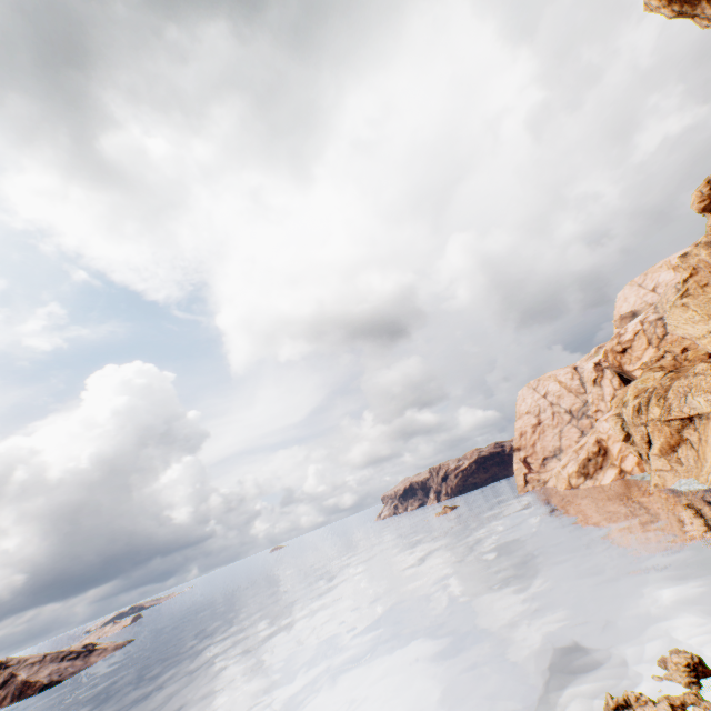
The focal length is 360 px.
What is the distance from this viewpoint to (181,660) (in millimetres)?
61188

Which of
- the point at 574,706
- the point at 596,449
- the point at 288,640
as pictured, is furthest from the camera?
the point at 596,449

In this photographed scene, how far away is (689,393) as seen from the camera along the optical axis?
2023 inches

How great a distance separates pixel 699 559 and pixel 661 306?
59558 mm

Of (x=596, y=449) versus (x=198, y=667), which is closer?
(x=198, y=667)

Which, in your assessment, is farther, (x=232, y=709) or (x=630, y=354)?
(x=630, y=354)

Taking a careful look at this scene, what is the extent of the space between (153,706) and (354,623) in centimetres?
2681

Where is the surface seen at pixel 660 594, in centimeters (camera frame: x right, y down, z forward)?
(2201, 1728, 2566)

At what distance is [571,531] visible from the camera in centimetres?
4753

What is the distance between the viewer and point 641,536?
3719cm

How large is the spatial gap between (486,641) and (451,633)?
180 inches

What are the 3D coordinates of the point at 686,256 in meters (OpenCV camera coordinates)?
(46.72, -14.05, 50.25)

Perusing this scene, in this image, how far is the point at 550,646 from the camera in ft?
81.1

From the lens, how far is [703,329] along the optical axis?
51219mm

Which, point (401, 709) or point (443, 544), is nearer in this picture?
point (401, 709)

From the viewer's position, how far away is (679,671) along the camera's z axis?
1797 cm

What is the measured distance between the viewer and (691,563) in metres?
28.1

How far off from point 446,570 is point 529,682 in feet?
107

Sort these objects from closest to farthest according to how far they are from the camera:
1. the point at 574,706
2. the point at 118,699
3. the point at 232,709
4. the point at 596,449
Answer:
the point at 574,706 < the point at 232,709 < the point at 118,699 < the point at 596,449

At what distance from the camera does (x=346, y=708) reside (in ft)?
88.8

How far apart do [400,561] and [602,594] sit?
48.6 m

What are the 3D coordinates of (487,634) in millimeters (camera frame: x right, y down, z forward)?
(10976, 23296, 29641)

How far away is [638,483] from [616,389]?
25.0 metres
